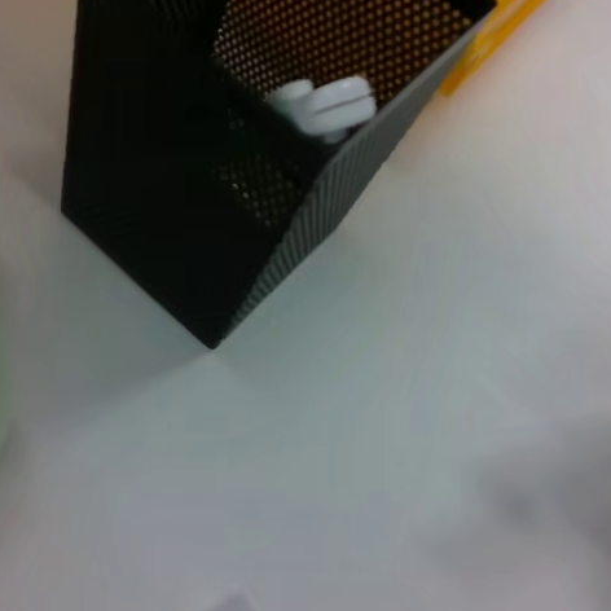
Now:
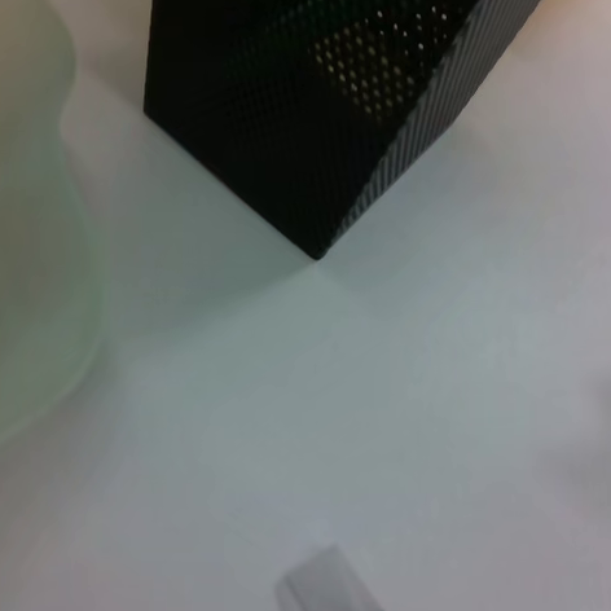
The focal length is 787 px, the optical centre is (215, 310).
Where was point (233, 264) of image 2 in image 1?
[138, 352]
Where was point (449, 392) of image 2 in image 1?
[327, 471]
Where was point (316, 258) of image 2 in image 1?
[211, 347]
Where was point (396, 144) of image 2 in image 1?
[274, 260]
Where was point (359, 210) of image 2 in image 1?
[249, 307]
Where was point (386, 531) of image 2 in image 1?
[267, 599]
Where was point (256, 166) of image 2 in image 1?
[159, 267]
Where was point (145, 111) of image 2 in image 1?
[62, 211]
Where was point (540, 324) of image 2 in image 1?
[408, 408]
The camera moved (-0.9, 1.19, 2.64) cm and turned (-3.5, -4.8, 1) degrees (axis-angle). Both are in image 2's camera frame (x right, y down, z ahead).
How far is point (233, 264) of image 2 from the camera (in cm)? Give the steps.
In image 1: (138, 352)
Lens distortion: small
Corrected for the turn = (138, 352) rotated by (3.5, 4.8, -1) degrees = (205, 305)
Parallax in y = 305 - 264 = 41 px
Pixels from centre = 305 - 310 = -5 px
Depth = (focal length × move down - pixels from centre × move ahead) / parallax = (787 × 1.19 - (-5) × 2.64) / 41 = (936.53 - (-13.2)) / 41 = 949.73 / 41 = 23.2 cm
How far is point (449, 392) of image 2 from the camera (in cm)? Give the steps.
In image 1: (327, 471)
Lens distortion: small
Corrected for the turn = (327, 471) rotated by (3.5, 4.8, -1) degrees = (396, 421)
Parallax in x = 396 - 449 = -53 px
Pixels from centre = 396 - 215 = 181 px
Depth = (focal length × move right - pixels from centre × move ahead) / parallax = (787 × (-0.9) - 181 × 2.64) / (-53) = (-708.3 - 477.84) / (-53) = -1186.14 / (-53) = 22.4 cm
